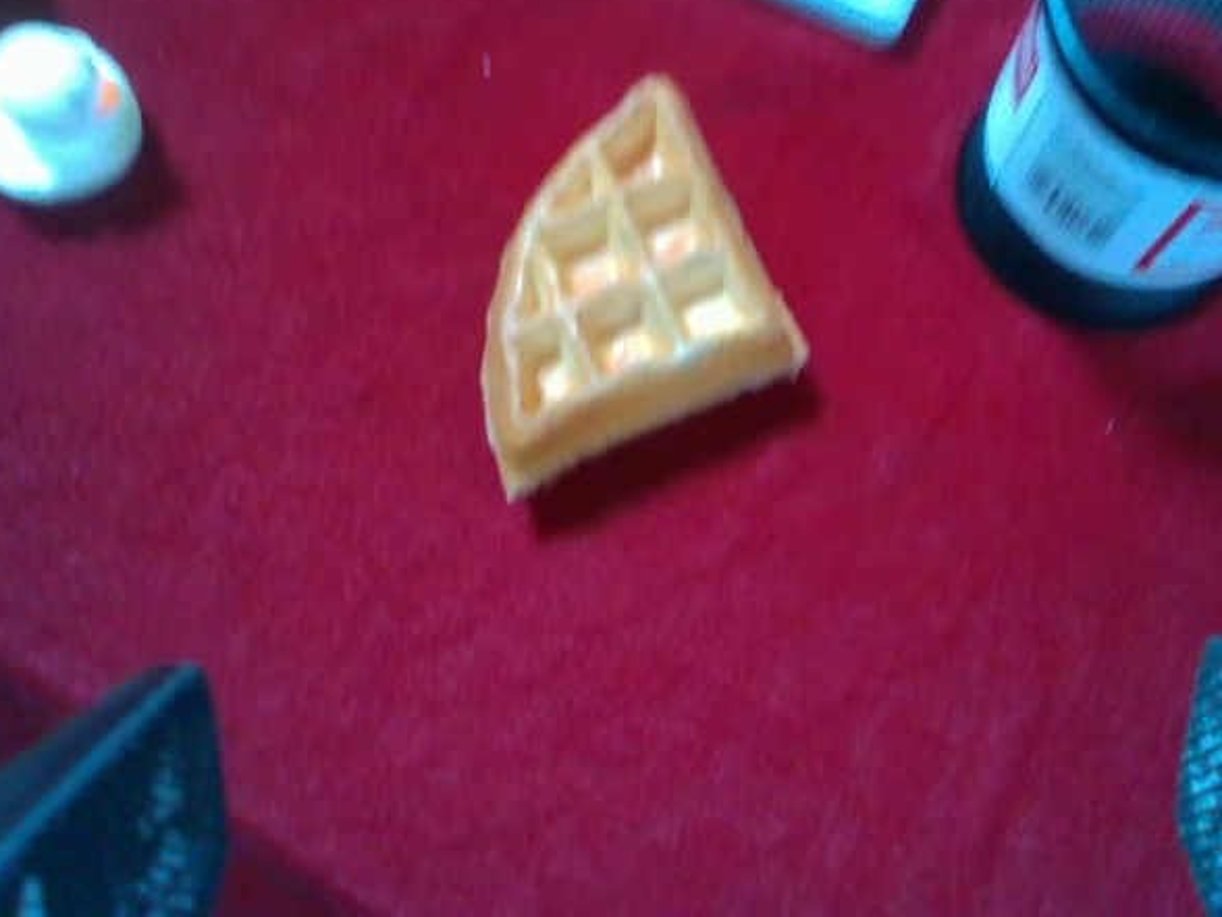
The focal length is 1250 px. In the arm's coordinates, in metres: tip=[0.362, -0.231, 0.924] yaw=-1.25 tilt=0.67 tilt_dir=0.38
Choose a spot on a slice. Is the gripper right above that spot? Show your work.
Slice: at (636, 315)
Going straight down, the gripper lands at: (710, 766)
Gap right in the image ~ -0.017 m
Gap up in the image ~ 0.109 m
Image right, in the arm's axes = (cos(yaw), sin(yaw)) = (cos(-1.25), sin(-1.25)) = (0.315, -0.949)
Image up, in the arm's axes = (-sin(yaw), cos(yaw)) = (0.949, 0.315)
Move = gap right * image right + gap up * image up = -0.017 * (0.315, -0.949) + 0.109 * (0.949, 0.315) = (0.098, 0.050) m
Goal = tip + move = (0.362, -0.231) + (0.098, 0.050) = (0.460, -0.181) m
Distance to move = sqrt(0.098**2 + 0.050**2) = 0.110 m
Lined up (within 0.02 m)? 0.110 >= 0.02, so no
